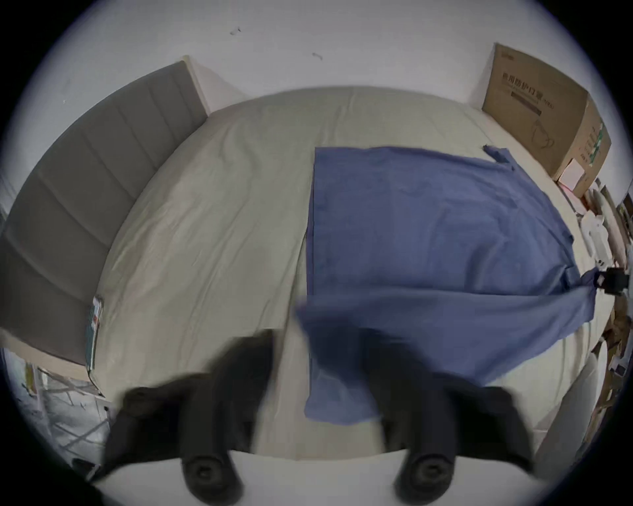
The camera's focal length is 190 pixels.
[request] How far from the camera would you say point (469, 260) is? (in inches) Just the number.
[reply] 7
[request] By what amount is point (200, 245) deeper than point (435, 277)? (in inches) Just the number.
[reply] 2
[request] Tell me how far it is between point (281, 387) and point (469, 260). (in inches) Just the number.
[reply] 10
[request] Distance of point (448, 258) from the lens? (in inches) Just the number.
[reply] 8
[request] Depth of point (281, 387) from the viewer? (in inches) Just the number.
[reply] 6
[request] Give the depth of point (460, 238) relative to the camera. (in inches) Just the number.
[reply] 8
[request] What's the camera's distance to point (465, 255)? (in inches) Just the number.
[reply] 8
